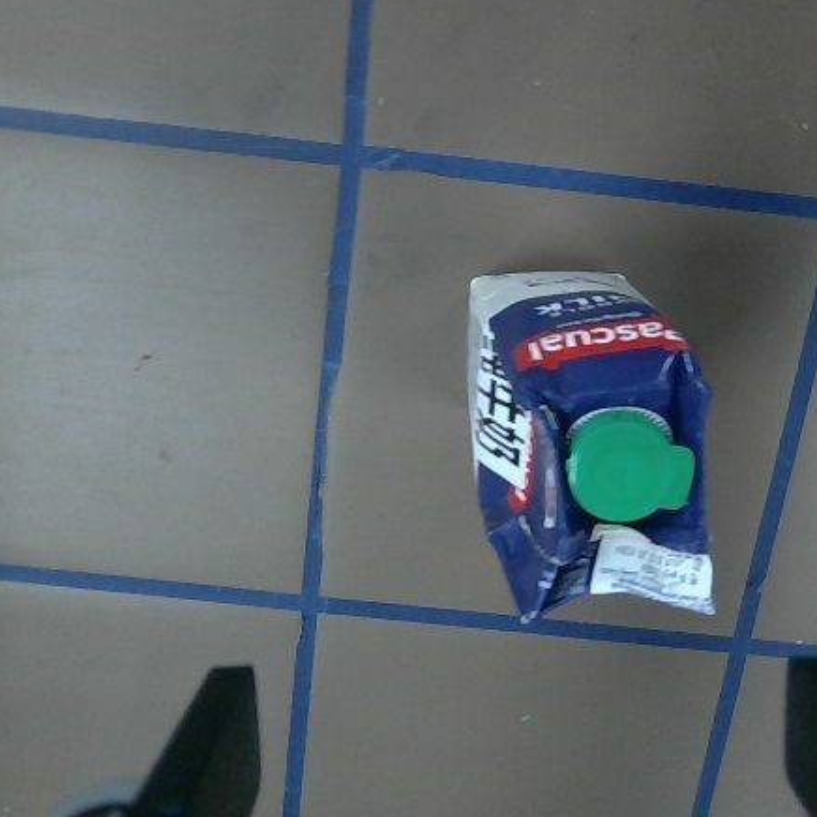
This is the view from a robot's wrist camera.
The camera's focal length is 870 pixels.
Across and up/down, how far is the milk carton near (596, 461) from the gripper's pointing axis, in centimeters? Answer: 2.9 right; 2.0 up
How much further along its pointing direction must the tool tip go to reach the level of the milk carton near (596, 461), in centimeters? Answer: 9.3
